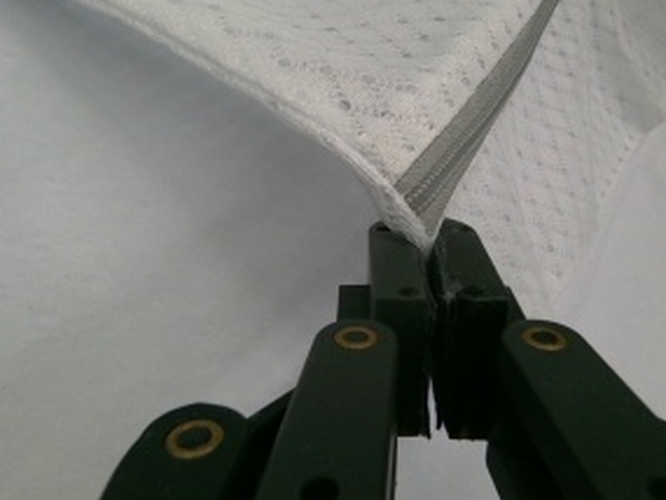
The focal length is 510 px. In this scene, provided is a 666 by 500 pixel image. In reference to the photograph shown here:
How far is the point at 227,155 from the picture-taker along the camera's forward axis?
0.422ft

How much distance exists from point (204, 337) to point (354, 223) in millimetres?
46

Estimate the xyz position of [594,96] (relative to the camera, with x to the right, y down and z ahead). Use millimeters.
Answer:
(96, -56, 180)

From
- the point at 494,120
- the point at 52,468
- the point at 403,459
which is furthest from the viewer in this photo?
the point at 494,120

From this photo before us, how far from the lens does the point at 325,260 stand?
130 millimetres

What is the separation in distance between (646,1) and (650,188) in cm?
9.1

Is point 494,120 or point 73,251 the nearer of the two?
point 73,251

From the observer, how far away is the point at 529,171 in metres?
0.160

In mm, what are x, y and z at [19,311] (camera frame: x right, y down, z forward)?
(-63, 12, 106)

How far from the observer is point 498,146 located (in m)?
0.158

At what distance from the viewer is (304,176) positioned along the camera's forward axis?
13.4cm

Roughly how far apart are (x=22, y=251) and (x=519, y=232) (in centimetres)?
12.9

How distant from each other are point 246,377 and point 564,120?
13.6cm

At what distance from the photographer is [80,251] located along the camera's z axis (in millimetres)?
112

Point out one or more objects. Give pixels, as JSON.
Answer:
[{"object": "zipper", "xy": [480, 122]}, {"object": "mesh bag", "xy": [340, 52]}]

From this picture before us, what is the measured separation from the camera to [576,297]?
0.153 m

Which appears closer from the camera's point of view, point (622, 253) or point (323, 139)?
point (323, 139)

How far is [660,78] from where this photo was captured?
0.195 meters
